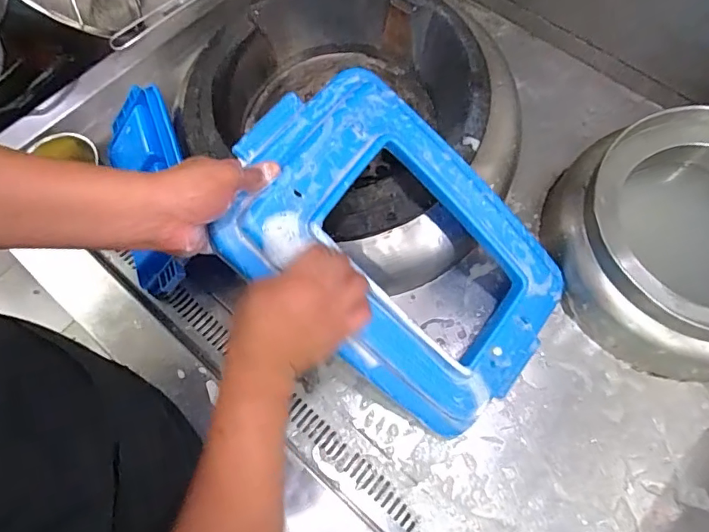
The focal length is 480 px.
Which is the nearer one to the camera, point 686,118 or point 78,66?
point 686,118

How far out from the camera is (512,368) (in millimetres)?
639

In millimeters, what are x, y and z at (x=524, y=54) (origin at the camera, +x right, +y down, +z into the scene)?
(315, -393, 898)

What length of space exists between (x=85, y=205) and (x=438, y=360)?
0.40 m

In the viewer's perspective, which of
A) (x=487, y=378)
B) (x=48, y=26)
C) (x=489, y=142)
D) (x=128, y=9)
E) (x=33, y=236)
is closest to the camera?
(x=33, y=236)

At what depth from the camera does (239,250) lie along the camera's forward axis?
494mm

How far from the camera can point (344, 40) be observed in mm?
827

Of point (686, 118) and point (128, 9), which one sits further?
point (128, 9)

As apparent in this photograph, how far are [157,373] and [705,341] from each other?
0.68m

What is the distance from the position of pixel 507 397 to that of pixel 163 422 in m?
0.45

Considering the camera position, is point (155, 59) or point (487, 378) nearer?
point (487, 378)

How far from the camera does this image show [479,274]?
0.73 metres

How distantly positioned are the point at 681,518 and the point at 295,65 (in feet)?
2.88

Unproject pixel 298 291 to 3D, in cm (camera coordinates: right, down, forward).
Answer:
(-5.0, 2.3, 43.3)

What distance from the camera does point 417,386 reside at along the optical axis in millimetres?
579

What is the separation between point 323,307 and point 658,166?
1.866 ft

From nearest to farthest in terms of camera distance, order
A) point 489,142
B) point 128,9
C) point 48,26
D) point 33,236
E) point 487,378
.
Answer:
1. point 33,236
2. point 487,378
3. point 489,142
4. point 48,26
5. point 128,9

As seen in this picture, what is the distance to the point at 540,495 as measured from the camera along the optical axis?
2.040 feet

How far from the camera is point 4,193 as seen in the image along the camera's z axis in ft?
1.16

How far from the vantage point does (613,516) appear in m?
0.61

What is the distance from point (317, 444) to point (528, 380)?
1.003 feet

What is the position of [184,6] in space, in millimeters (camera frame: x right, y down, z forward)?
(-296, -453, 846)

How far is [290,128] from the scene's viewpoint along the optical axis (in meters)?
0.53
